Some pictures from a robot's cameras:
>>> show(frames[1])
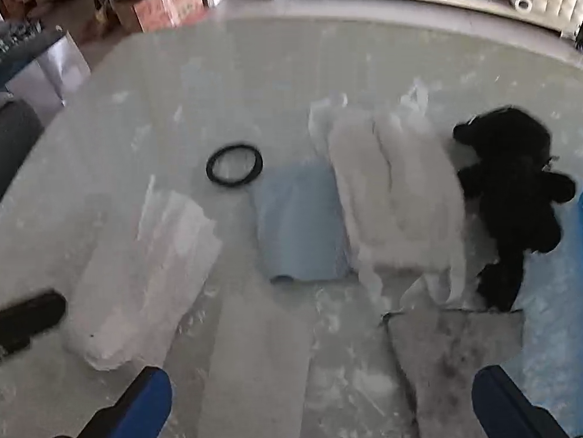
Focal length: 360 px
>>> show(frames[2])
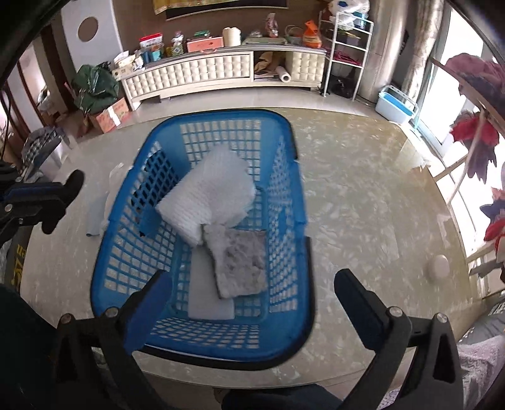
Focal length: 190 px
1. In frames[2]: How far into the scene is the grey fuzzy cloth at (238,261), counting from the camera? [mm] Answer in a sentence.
From where the picture was taken, the grey fuzzy cloth at (238,261) is about 247 mm away.
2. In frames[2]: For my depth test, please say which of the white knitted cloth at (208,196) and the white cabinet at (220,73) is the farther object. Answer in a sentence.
Depth comparison of the white knitted cloth at (208,196) and the white cabinet at (220,73): the farther is the white cabinet.
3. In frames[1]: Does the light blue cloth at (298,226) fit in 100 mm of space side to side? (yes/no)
Yes.
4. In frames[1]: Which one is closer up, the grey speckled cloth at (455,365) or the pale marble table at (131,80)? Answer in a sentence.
Out of the grey speckled cloth at (455,365) and the pale marble table at (131,80), closest to the camera is the grey speckled cloth.
